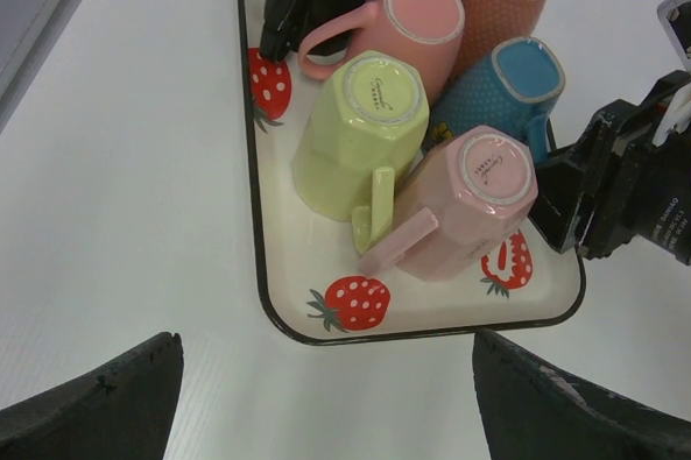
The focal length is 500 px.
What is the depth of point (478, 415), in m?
0.38
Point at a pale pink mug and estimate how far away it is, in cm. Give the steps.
Pixel: (408, 28)
Endpoints: (321, 26), (457, 53)
Span in pixels = sqrt((457 - 321)**2 + (53 - 26)**2) = 139 px
Physical span ~ 9.6 cm
Distance = focal length * physical span / span in pixels = 500 * 9.6 / 139 = 34.5 cm
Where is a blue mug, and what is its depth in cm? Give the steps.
Pixel: (503, 93)
Endpoints: (447, 91), (556, 101)
Span in pixels = sqrt((556 - 447)**2 + (101 - 91)**2) = 109 px
Physical span ~ 7.7 cm
Distance = focal length * physical span / span in pixels = 500 * 7.7 / 109 = 35.3 cm
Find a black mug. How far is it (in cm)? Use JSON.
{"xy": [284, 37], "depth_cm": 38.3}
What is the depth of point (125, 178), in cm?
37.3
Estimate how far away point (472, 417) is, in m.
0.38
